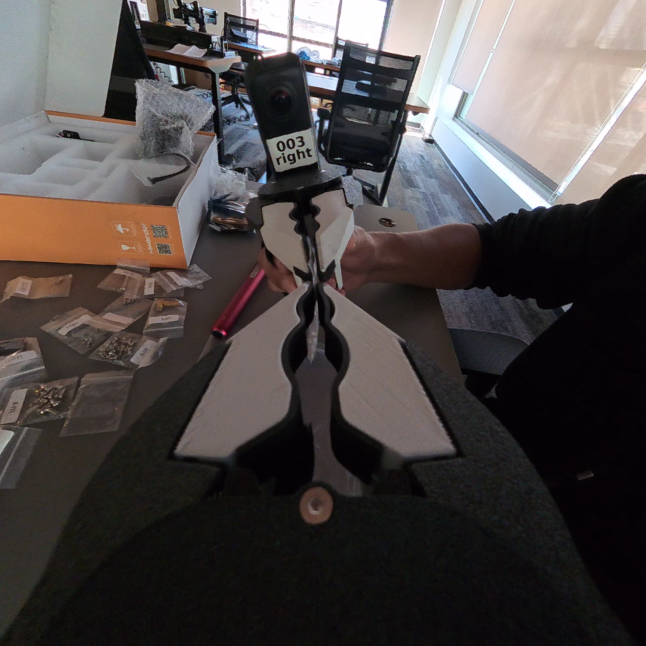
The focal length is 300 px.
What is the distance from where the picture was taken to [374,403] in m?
0.076

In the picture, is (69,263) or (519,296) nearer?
(69,263)

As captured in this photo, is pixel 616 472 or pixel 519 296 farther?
pixel 519 296

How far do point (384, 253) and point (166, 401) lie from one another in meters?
0.341

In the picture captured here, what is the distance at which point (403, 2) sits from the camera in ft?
13.554

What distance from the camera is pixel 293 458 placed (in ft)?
0.822

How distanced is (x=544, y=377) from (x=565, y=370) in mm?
26

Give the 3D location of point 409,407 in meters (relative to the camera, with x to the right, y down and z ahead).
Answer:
(0.021, 0.021, 0.075)

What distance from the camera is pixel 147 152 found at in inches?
18.84

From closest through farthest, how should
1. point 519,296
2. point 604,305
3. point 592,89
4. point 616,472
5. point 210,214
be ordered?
point 616,472 → point 604,305 → point 519,296 → point 210,214 → point 592,89

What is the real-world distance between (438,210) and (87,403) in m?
2.992

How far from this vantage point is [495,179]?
273.7 centimetres

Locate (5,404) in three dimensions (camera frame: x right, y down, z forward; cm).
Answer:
(-25.9, 6.6, 24.3)

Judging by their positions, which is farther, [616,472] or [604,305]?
[604,305]

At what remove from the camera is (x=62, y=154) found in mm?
426

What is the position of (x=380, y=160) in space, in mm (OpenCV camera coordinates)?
(415, -1186, 2118)

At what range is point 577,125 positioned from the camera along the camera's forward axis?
6.784 feet

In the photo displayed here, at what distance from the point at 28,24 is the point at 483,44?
4755 millimetres

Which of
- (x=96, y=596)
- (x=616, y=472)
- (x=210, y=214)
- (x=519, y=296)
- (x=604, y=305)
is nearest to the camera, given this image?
(x=96, y=596)

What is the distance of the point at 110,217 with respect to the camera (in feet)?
1.085

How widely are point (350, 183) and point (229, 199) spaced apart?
386 mm

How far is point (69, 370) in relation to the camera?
0.273 metres

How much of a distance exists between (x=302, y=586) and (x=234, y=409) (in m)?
0.039
